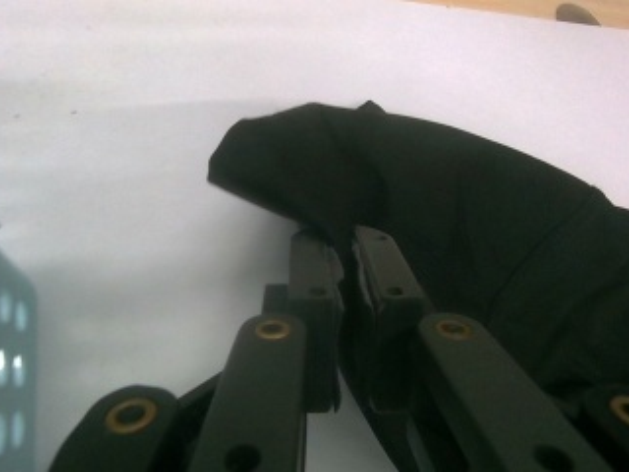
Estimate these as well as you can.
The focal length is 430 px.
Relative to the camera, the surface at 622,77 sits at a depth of 12 inches.
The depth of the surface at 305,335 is 3 inches.
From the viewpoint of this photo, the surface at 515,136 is 10 inches away.
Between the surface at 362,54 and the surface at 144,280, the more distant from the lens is the surface at 362,54.
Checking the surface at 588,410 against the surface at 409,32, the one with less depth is the surface at 588,410.
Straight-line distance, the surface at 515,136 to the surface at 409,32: 3 inches.
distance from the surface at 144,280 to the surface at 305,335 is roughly 4 inches
